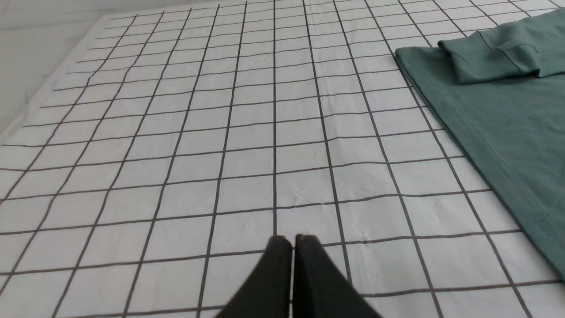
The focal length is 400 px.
Input: Say the depth of pixel (x=442, y=26). Tell me briefly.
Output: Roughly 20.1 in from the viewpoint.
Input: Does pixel (x=61, y=268) appear deeper in the image than pixel (x=445, y=26)?
Output: no
Input: Could you check which is nearer to the camera, pixel (x=340, y=149) or pixel (x=331, y=51)? Tell me briefly.
Output: Going with pixel (x=340, y=149).
Input: Tell me the distance from the viewpoint to pixel (x=242, y=177). Tell me briefly.
Output: 13.3 in or so.
Input: How far back from the lens is pixel (x=243, y=84)? Tell me briefly.
Output: Close to 18.2 in.
Input: distance from pixel (x=243, y=84) to pixel (x=331, y=51)? Tell me briefly.
Output: The distance is about 4.8 in.
